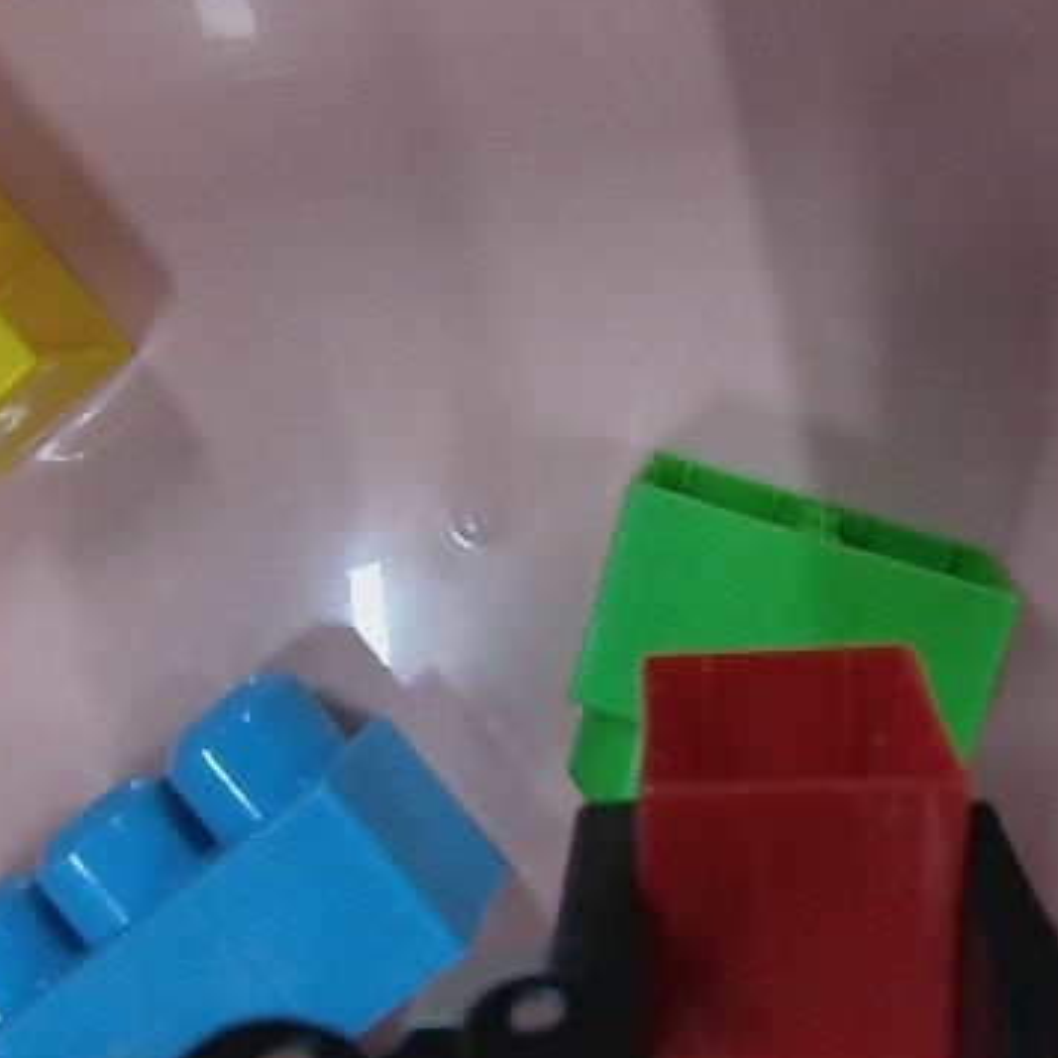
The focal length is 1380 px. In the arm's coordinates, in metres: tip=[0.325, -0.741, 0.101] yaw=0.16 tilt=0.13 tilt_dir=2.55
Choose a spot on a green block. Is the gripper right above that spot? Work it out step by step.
Green block: at (726, 566)
Where the gripper would land: (785, 886)
Offset right in the picture ≈ -0.011 m
Offset up in the picture ≈ 0.029 m
Picture right, in the arm's axes = (cos(yaw), sin(yaw)) = (cos(0.16), sin(0.16)) = (0.987, 0.159)
Picture up, in the arm's axes = (-sin(yaw), cos(yaw)) = (-0.159, 0.987)
Move = offset right * picture right + offset up * picture up = -0.011 * (0.987, 0.159) + 0.029 * (-0.159, 0.987) = (-0.015, 0.027) m
Target = tip + move = (0.325, -0.741) + (-0.015, 0.027) = (0.310, -0.714) m
Length of the move = sqrt((-0.015)^2 + 0.027^2) = 0.031 m
Lined up (within 0.02 m)? 0.031 >= 0.02, so no
